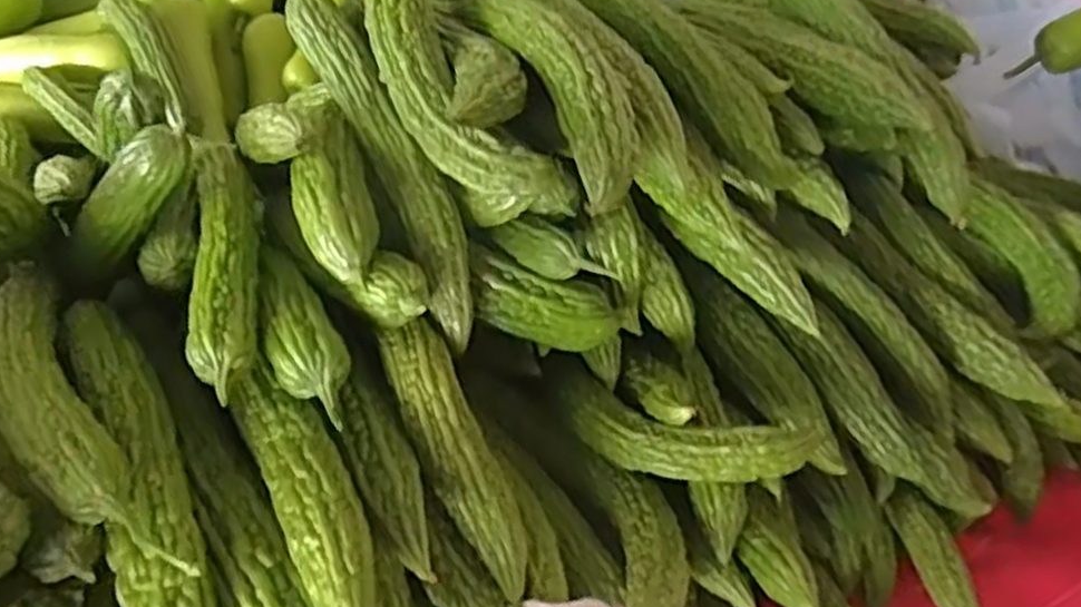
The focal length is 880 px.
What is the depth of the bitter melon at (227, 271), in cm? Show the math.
Edges: (232, 145), (220, 404)
Physical span: about 16.9 cm
Apparent span = sqrt((232 - 220)^2 + (404 - 145)^2) = 259 px
Distance = focal length * physical span / apparent span = 880 * 16.9 / 259 = 57.4 cm
